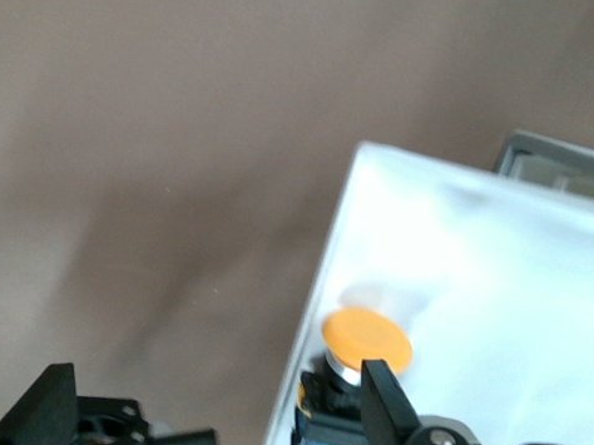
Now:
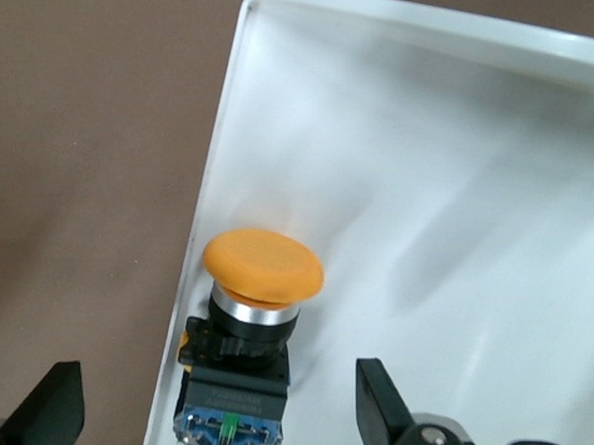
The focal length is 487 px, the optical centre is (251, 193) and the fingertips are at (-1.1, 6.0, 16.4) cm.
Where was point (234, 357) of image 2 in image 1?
[345, 409]
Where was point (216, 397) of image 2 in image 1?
[328, 436]
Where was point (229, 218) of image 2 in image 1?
[338, 299]
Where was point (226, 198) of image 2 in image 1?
[335, 285]
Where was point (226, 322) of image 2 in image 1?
[337, 381]
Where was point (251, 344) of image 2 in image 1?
[360, 399]
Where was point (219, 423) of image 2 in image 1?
out of view
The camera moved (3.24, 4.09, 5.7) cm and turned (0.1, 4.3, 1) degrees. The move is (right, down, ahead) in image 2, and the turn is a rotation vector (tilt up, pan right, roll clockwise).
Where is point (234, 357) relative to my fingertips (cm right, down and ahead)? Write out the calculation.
Match in image 1: (345, 409)
Lens distortion: small
Corrected for the turn = (345, 409) rotated by (-0.1, -4.3, -1) degrees = (311, 406)
Parallax in x = 311 - 234 = 77 px
Pixels from centre = 311 - 251 = 60 px
Depth = (focal length · move right - pixels from centre · move ahead) / parallax = (487 · 3.24 - 60 · 5.7) / 77 = (1577.88 - 342) / 77 = 1235.88 / 77 = 16.1 cm
Right of the camera = (x - centre x) · depth / focal length = (234 - 251) · 16.1 / 487 = -0.6 cm
Down from the camera = (y - centre y) · depth / focal length = (357 - 193) · 16.1 / 487 = 5.4 cm
Offset = (right, down, depth) - fingertips = (-0.6, 5.4, 16.1) - (-1.1, 6.0, 16.4) = (0.5, -0.6, -0.3) cm
Between the fingers? yes
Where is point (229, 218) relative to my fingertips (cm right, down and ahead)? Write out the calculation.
Match in image 1: (338, 299)
Lens distortion: small
Corrected for the turn = (338, 299) rotated by (-0.1, -4.3, -1) degrees = (303, 298)
Parallax in y = 298 - 218 = 80 px
Pixels from centre = 298 - 193 = 105 px
Depth = (focal length · move down - pixels from centre · move ahead) / parallax = (487 · 4.09 - 105 · 5.7) / 80 = (1991.83 - 598.5) / 80 = 1393.33 / 80 = 17.4 cm
Right of the camera = (x - centre x) · depth / focal length = (229 - 251) · 17.4 / 487 = -0.8 cm
Down from the camera = (y - centre y) · depth / focal length = (218 - 193) · 17.4 / 487 = 0.9 cm
Offset = (right, down, depth) - fingertips = (-0.8, 0.9, 17.4) - (-1.1, 6.0, 16.4) = (0.3, -5.1, 1.0) cm
Between the fingers? no
